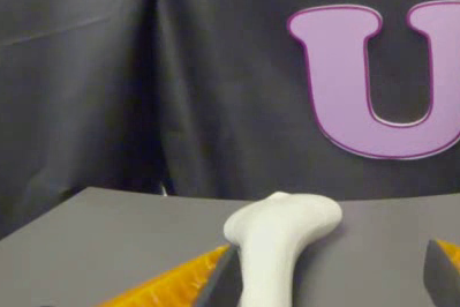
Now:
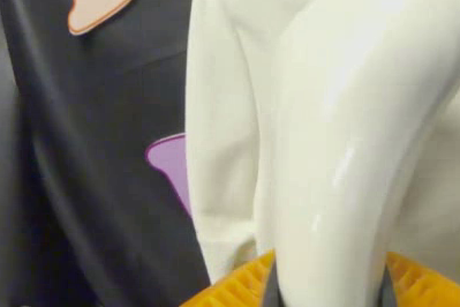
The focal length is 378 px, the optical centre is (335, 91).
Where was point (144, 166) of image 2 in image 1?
[281, 34]
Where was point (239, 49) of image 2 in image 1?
out of view
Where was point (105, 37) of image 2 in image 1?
out of view
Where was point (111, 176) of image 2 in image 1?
[248, 37]
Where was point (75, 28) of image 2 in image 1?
out of view
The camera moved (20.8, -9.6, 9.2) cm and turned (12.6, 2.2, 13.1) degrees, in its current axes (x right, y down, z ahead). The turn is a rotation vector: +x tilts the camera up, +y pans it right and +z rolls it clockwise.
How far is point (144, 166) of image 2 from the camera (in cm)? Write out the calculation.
In image 1: (281, 34)
Lens distortion: too large to triangulate
Depth ≈ 56.7 cm
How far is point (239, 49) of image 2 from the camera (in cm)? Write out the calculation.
In image 1: out of view, so can't triangulate
Depth ≈ 21.2 cm
